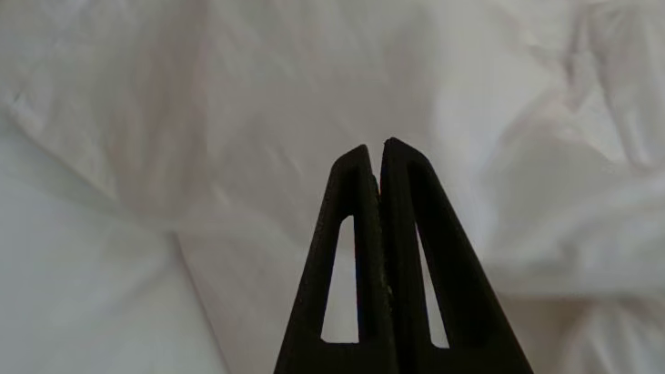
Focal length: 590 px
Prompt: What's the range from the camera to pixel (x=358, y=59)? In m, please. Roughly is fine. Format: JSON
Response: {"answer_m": 0.27}

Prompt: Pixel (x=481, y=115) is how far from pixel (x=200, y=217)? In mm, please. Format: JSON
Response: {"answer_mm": 149}

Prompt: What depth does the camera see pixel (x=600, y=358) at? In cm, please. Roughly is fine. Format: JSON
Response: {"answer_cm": 27}

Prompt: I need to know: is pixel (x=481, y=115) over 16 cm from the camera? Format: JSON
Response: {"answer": true}

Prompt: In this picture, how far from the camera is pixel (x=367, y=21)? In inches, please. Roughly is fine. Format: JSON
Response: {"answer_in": 11}

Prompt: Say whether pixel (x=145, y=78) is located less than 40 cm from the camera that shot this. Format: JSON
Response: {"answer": true}

